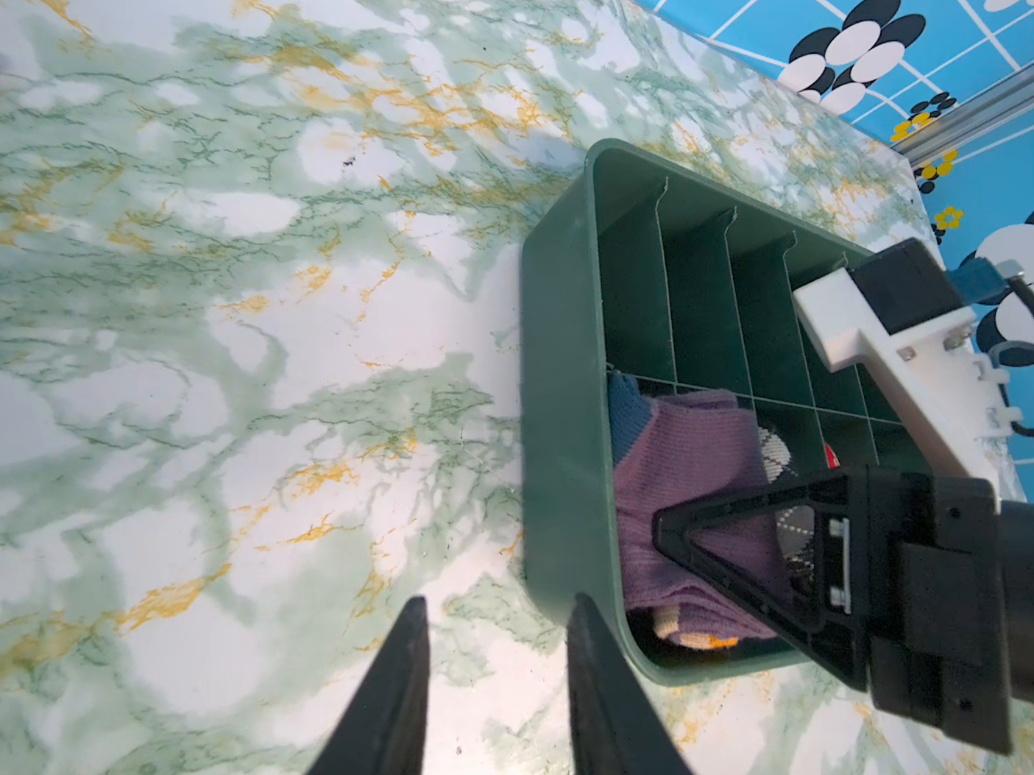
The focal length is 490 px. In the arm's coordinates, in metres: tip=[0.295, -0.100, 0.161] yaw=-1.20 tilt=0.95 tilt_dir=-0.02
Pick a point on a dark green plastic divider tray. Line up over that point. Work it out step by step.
Dark green plastic divider tray: pixel (625, 305)
Going straight down, the gripper lands at: (329, 582)
Offset right in the image ≈ 0.145 m
Offset up in the image ≈ 0.137 m
Image right, in the arm's axes = (cos(yaw), sin(yaw)) = (cos(-1.20), sin(-1.20)) = (0.362, -0.932)
Image up, in the arm's axes = (-sin(yaw), cos(yaw)) = (0.932, 0.362)
Move = offset right × image right + offset up × image up = 0.145 × (0.362, -0.932) + 0.137 × (0.932, 0.362) = (0.180, -0.086) m
Target = tip + move = (0.295, -0.100) + (0.180, -0.086) = (0.475, -0.186) m
Distance to move = √(0.180² + (-0.086)²) = 0.199 m
Lined up before the move (within 0.02 m)? 0.199 ≥ 0.02, so no
